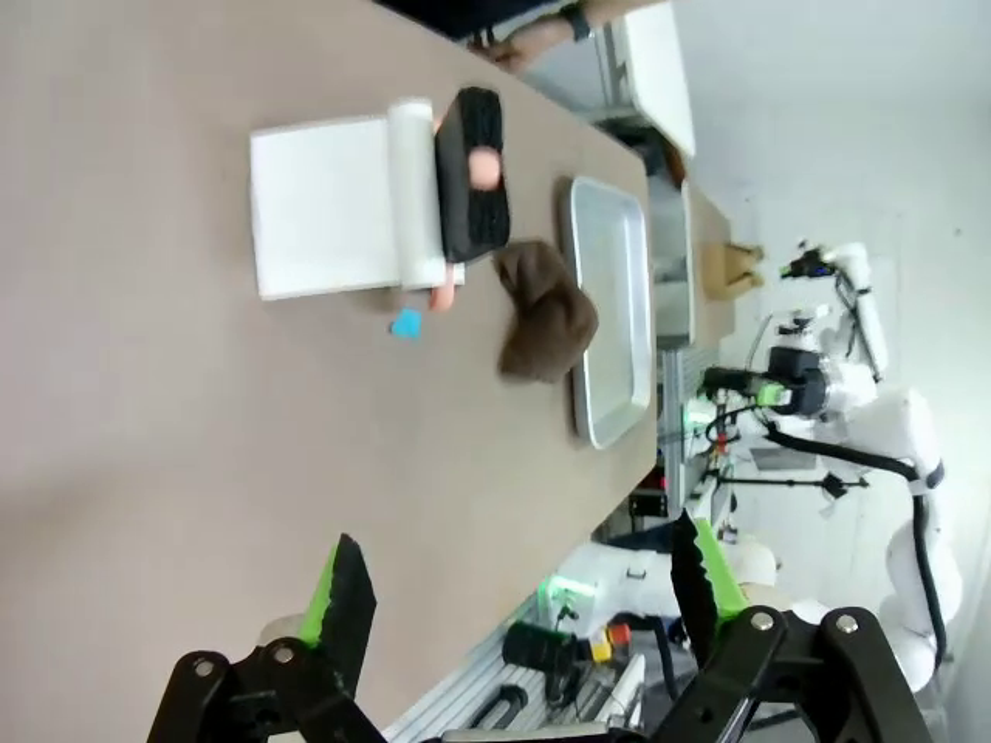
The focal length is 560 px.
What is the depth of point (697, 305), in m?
2.11
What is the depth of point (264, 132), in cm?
29.3
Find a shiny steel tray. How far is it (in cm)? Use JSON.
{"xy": [612, 308], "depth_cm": 83.4}
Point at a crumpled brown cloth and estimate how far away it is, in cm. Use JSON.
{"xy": [544, 316], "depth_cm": 56.1}
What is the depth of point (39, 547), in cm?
18.7
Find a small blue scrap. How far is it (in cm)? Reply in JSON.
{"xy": [406, 324], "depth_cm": 42.1}
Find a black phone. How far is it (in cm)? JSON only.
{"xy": [469, 172], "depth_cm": 24.7}
